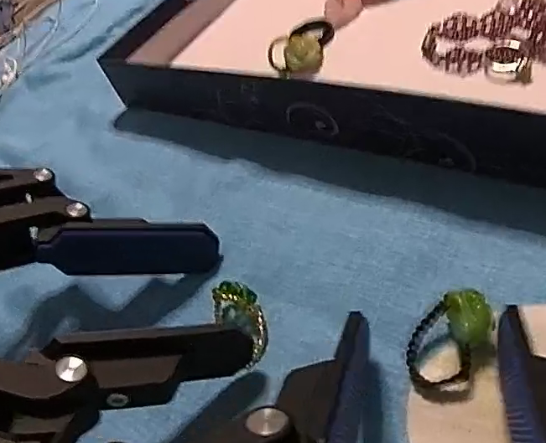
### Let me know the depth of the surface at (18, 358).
Close to 19.1cm.

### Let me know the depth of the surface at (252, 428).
Close to 8.1cm.

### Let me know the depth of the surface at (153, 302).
Close to 17.7cm.

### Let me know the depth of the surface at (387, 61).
Close to 20.8cm.

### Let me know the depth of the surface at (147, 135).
Close to 24.6cm.

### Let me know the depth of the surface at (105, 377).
Close to 11.7cm.

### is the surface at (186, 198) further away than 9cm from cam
yes

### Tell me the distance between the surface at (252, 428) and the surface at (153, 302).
Looks like 10.4cm.

